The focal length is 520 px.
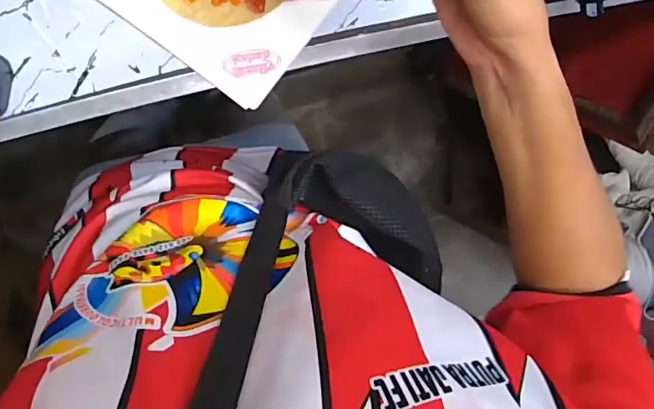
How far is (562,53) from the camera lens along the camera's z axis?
2.950ft

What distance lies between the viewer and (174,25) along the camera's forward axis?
40.6 centimetres

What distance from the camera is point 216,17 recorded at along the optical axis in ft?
1.356

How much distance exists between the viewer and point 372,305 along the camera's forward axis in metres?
0.304

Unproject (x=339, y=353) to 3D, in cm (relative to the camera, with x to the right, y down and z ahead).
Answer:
(0.9, 7.8, 26.4)

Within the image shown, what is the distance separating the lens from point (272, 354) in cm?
27.0

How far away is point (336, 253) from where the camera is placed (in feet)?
1.157

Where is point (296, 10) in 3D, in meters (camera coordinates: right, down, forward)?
(-0.023, -0.172, 0.438)

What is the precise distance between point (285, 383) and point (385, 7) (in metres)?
0.363

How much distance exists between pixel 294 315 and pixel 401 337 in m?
0.064

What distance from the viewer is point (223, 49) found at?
1.416ft

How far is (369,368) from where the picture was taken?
0.841 feet

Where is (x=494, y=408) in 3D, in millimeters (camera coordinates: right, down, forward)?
(91, 104, 241)

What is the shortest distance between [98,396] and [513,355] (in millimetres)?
231

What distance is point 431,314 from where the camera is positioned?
0.309 meters
